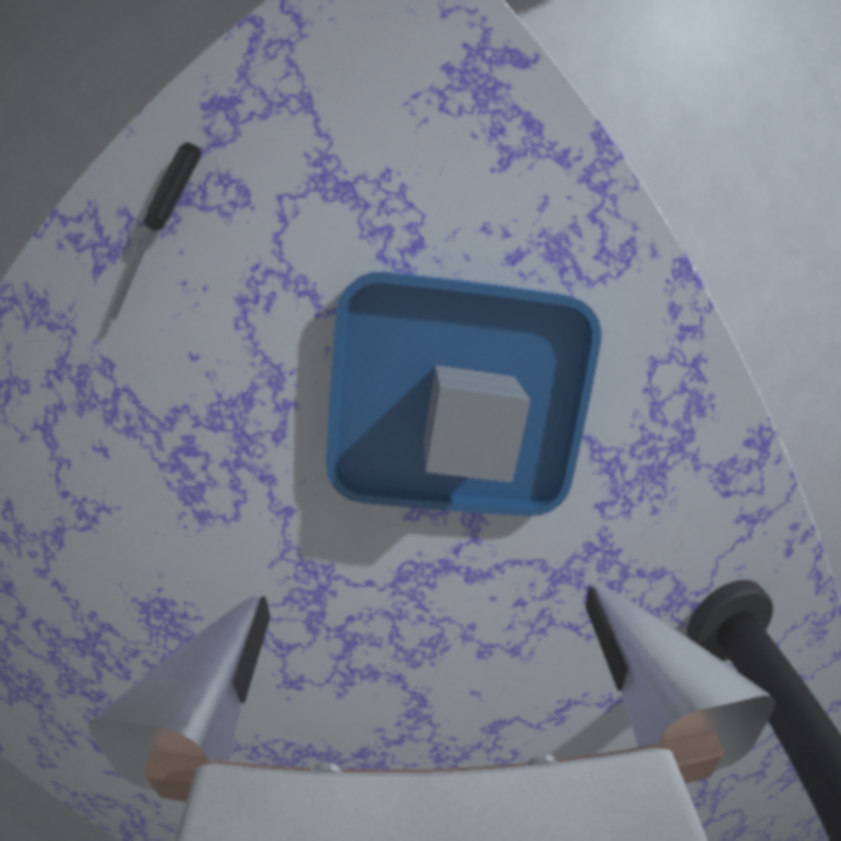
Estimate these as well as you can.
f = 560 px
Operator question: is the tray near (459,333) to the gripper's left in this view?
No.
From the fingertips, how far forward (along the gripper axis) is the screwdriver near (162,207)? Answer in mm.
249 millimetres more.
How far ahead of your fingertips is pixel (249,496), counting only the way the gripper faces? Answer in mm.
258 millimetres from the fingertips.
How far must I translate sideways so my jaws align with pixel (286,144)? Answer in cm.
8.6 centimetres left to line up with pixel (286,144).
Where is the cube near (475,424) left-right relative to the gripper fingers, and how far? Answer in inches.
1.3 inches right, more or less.
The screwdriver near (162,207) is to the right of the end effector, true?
No.
